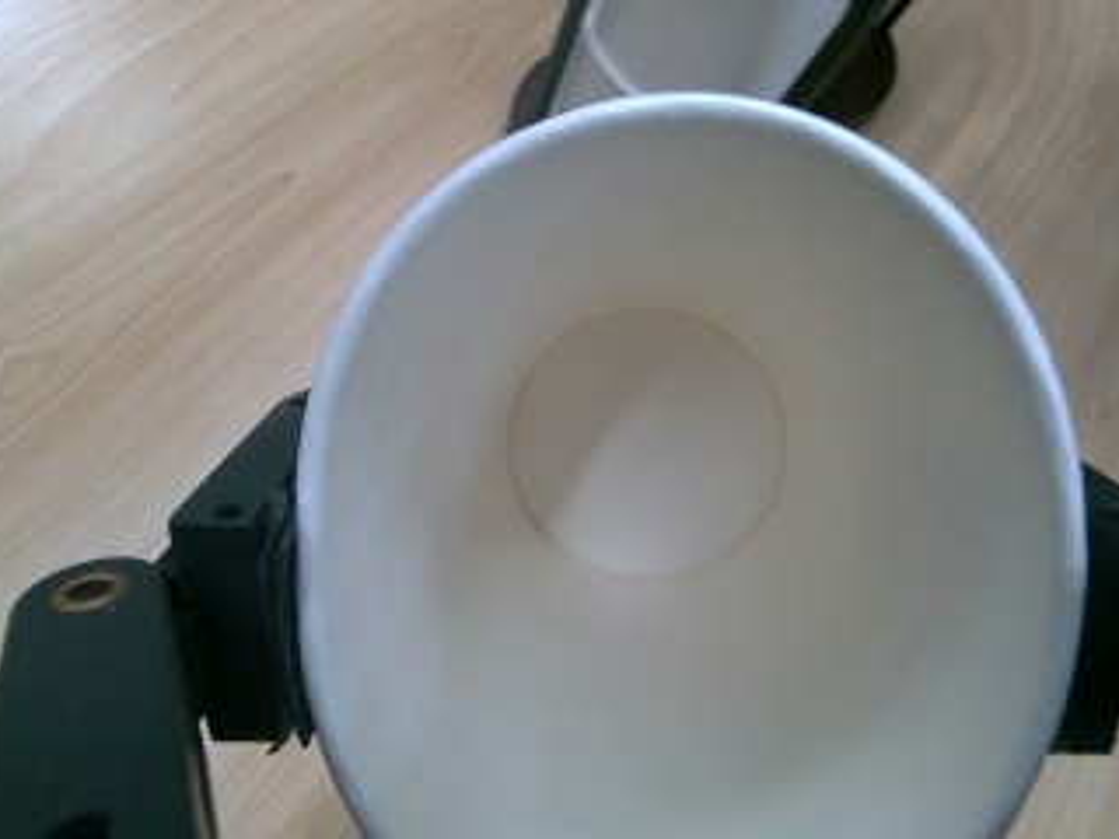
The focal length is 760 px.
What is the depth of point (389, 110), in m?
0.274
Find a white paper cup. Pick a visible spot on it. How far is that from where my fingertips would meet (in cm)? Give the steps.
Where the fingertips would meet: pixel (617, 433), depth ≈ 11.2 cm
White paper cup: pixel (690, 477), depth ≈ 13.8 cm
Ahead = object depth - fingertip depth = 13.8 - 11.2 = 2.6 cm
Right of the fingertips ≈ 1.6 cm
Down from the fingertips ≈ 0.8 cm
Total distance = √(ahead² + right² + down²) = √(2.6² + 1.6² + 0.8²) = 3.2 cm
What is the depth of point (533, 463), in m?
0.141
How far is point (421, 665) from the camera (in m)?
0.086
